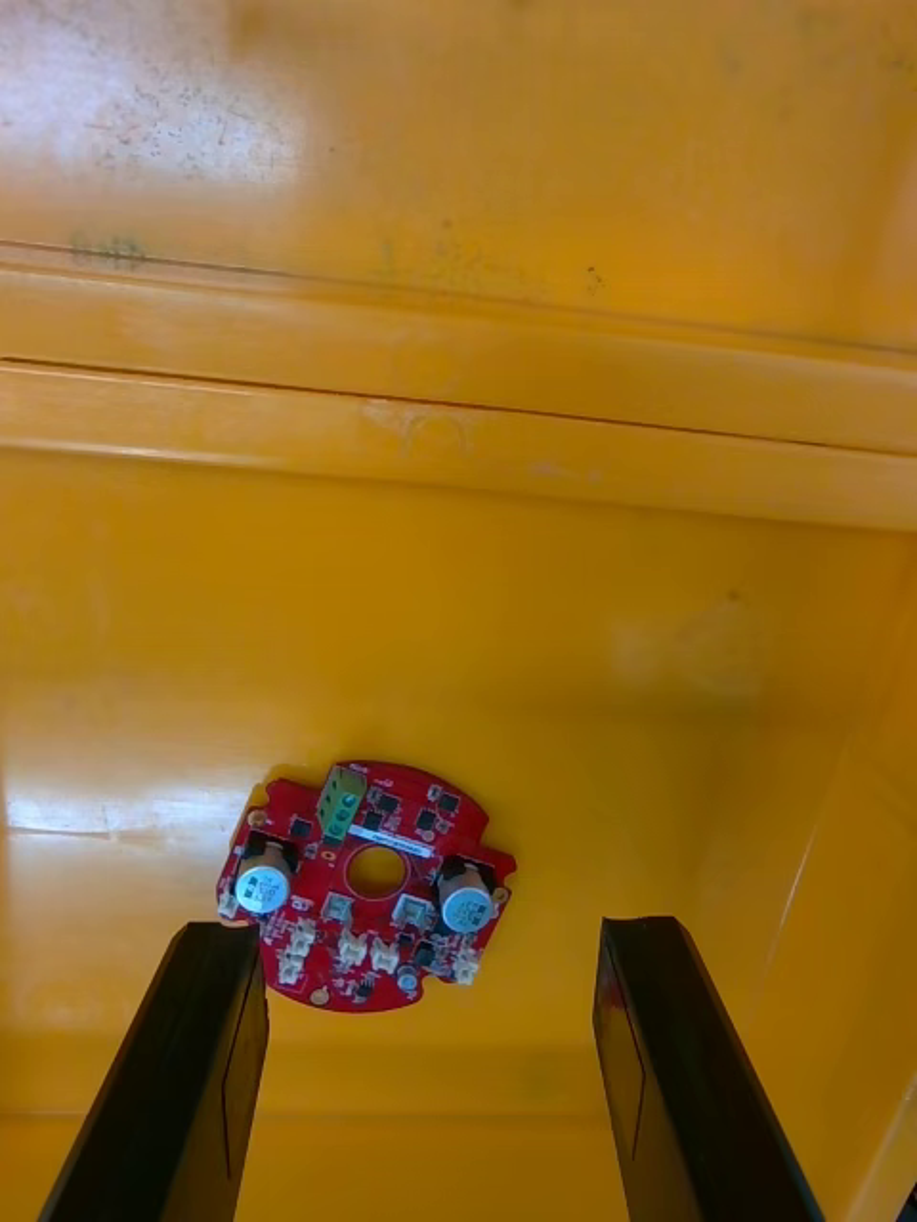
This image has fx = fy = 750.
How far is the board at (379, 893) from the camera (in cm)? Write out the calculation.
Physical span ≈ 9.1 cm
Edges: (236, 835), (489, 937)
Span in the image = √((489 - 236)² + (937 - 835)²) = 273 px
Depth = focal length · physical span / span in the image = 750 · 9.1 / 273 = 25.0 cm
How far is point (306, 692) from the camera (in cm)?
22.6
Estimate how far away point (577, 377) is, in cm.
13.4
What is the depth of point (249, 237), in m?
0.18
